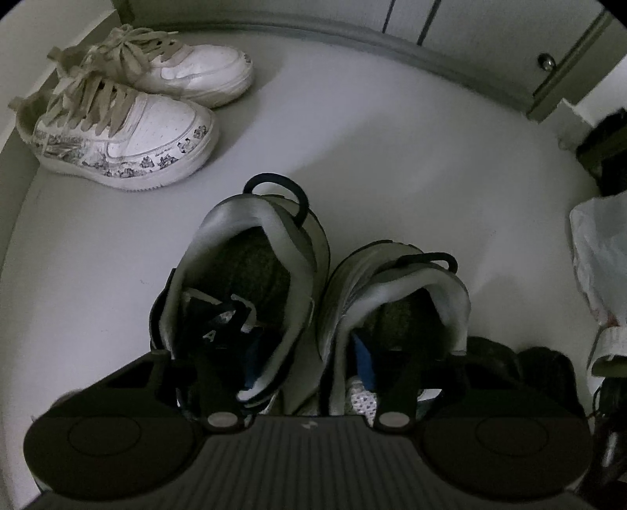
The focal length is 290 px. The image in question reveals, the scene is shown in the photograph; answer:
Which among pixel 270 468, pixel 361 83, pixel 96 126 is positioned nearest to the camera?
pixel 270 468

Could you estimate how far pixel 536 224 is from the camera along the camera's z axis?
29.8cm

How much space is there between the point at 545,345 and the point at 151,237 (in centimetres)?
45.5

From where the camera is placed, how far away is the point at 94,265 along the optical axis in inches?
9.45

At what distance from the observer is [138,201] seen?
260 mm

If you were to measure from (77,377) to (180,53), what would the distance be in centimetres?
36.9

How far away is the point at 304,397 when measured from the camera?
0.753ft

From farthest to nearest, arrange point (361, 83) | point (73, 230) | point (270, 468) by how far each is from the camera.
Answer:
point (361, 83)
point (73, 230)
point (270, 468)

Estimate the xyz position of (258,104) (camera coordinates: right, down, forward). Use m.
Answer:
(-0.065, -0.189, 0.296)

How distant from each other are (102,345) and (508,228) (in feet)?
1.513

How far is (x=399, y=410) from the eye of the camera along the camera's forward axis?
0.198ft

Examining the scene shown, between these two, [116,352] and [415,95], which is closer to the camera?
[116,352]

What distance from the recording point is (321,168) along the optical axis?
283 mm

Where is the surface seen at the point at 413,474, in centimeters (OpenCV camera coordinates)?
(1.9, 3.9, 4.3)

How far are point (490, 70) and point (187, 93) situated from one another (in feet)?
1.349

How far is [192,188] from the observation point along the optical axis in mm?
267

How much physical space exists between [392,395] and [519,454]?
1.42 inches

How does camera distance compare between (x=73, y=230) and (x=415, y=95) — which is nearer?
(x=73, y=230)

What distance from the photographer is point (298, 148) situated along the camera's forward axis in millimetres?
286

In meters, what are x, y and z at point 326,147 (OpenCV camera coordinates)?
(0.012, -0.127, 0.289)

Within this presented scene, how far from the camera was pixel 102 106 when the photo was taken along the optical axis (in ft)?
0.655

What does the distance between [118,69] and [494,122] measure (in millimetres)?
490

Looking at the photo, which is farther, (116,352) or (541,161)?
(541,161)
